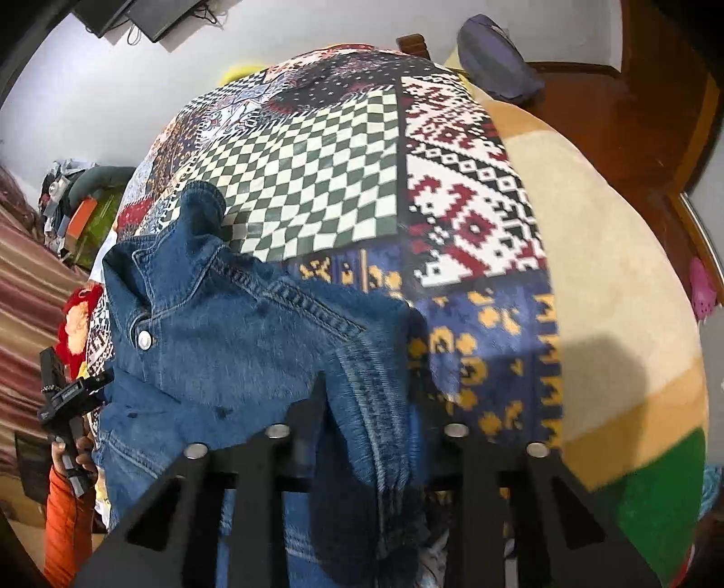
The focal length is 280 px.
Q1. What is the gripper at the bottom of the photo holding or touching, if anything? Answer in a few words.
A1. a blue denim garment

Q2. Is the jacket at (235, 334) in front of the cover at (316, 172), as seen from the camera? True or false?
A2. True

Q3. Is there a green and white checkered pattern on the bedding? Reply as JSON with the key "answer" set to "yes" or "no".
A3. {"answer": "yes"}

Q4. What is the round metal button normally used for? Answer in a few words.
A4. fastening clothing

